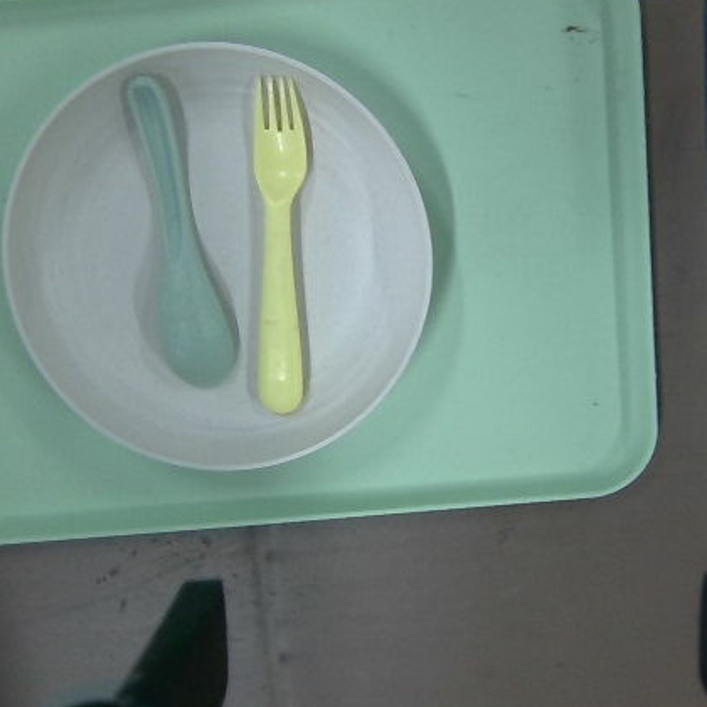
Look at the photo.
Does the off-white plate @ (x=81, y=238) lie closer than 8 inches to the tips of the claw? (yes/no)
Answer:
no
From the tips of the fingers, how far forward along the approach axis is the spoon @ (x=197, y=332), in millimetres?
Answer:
Only counting the approach direction, the spoon @ (x=197, y=332) is forward of the fingertip plane by 227 millimetres.
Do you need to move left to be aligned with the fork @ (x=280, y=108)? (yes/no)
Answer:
yes
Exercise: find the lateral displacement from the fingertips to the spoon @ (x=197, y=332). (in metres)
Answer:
Compared with the fingertips, the spoon @ (x=197, y=332) sits off to the side by 0.114 metres left.
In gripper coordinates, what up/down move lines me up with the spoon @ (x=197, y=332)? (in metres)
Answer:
The TCP, moving up or down in the end effector's frame to center on the spoon @ (x=197, y=332), needs to go 0.027 metres up.
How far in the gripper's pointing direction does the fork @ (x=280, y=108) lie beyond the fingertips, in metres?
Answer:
The forward distance from the fingertips along the approach axis to the fork @ (x=280, y=108) is 0.217 metres.
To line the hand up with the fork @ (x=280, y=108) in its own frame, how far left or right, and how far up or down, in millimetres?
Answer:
The in-plane displacement from the gripper axis to the fork @ (x=280, y=108) amounts to 70 millimetres left and 133 millimetres up.
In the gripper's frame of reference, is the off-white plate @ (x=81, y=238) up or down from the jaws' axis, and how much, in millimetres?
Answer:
The TCP, moving up or down in the tool frame to center on the off-white plate @ (x=81, y=238), needs to go 73 millimetres up.
